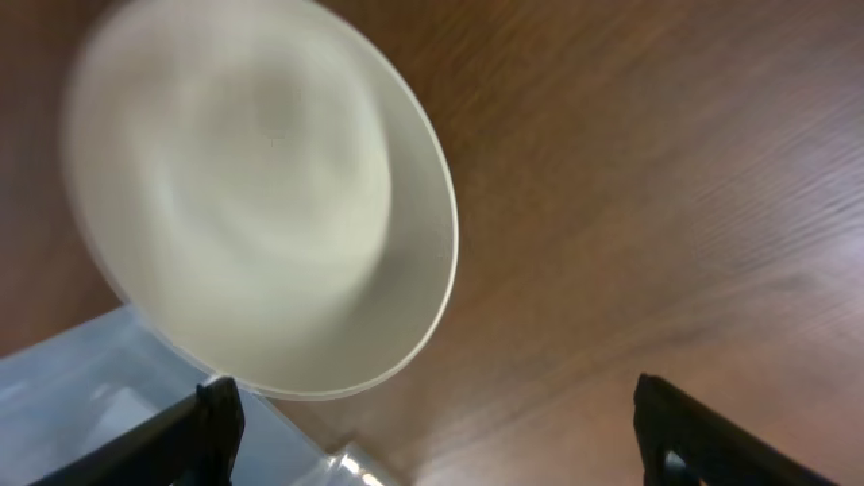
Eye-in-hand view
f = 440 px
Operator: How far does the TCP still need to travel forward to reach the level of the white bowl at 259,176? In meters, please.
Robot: approximately 0.172 m
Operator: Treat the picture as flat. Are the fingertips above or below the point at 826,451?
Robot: above
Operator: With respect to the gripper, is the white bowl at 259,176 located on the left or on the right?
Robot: left
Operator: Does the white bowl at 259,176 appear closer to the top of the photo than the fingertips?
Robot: yes
